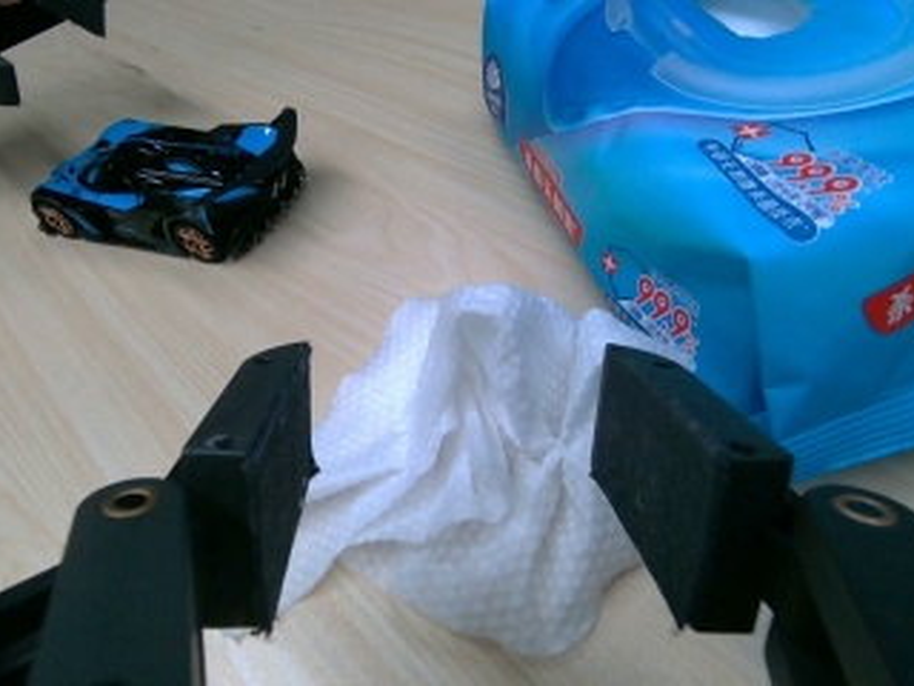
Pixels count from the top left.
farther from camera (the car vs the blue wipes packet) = car
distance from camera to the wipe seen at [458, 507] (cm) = 14.9
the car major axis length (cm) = 12.9
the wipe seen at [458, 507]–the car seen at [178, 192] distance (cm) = 18.1
